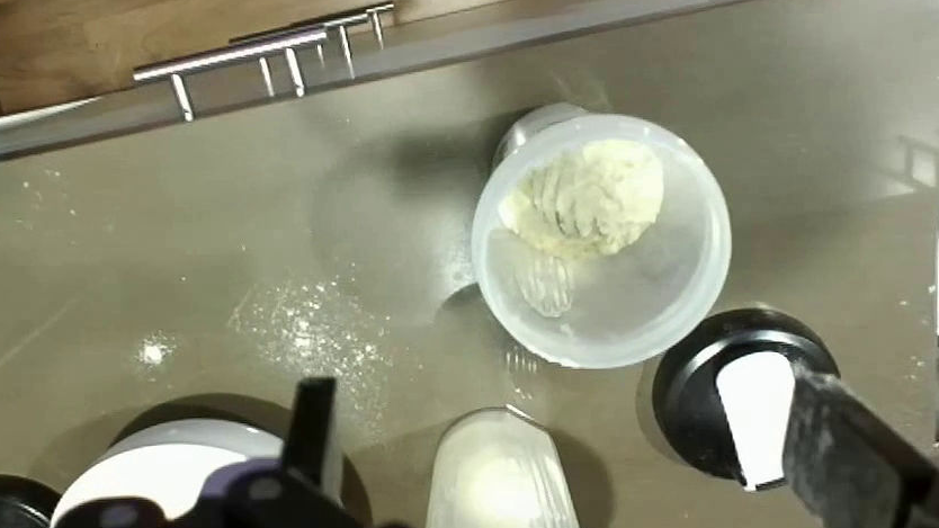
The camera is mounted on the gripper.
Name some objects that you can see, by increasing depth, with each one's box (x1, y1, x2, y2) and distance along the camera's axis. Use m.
1. clear plastic container: [471, 113, 731, 368], 0.333 m
2. black round lid: [651, 307, 839, 483], 0.437 m

